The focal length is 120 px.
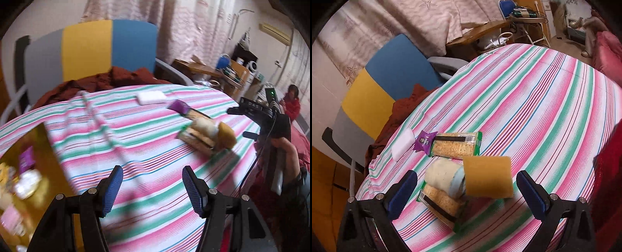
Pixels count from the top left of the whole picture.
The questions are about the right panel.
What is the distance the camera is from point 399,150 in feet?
0.986

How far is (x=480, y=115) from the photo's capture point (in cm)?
25.2

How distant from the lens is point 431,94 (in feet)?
1.202

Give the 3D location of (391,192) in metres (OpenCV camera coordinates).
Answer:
(-0.055, 0.042, 0.069)

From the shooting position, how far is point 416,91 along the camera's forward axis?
0.612 meters

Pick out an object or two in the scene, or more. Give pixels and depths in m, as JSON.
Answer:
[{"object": "cracker packet", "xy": [440, 203], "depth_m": 0.173}, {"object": "striped tablecloth", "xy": [534, 101], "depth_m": 0.203}, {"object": "pale rolled cloth", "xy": [443, 175], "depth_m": 0.174}, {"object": "purple sachet", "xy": [424, 142], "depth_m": 0.252}, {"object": "white block", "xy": [403, 145], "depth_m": 0.302}, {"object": "yellow-brown sponge", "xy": [488, 176], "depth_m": 0.142}]

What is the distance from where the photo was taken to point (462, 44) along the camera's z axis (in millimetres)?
559

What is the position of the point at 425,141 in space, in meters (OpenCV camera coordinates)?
(-0.091, 0.013, 0.252)

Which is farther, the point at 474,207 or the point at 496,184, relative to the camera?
the point at 474,207

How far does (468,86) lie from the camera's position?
317 millimetres

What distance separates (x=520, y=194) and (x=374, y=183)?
430mm

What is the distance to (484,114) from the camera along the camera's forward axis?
246 millimetres

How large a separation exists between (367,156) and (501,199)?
2.540ft

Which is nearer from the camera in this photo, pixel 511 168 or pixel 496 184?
pixel 496 184

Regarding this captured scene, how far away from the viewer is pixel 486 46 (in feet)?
2.187

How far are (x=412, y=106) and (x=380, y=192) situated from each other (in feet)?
1.038

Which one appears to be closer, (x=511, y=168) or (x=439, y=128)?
(x=511, y=168)

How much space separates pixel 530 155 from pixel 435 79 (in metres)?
0.844
